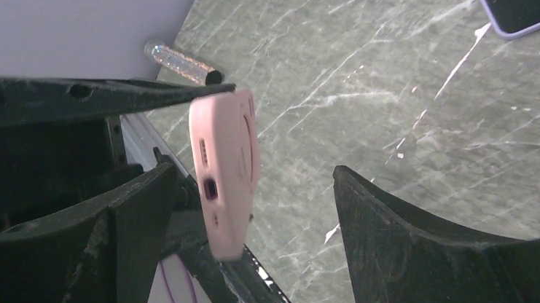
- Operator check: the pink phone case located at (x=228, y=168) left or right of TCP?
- Left
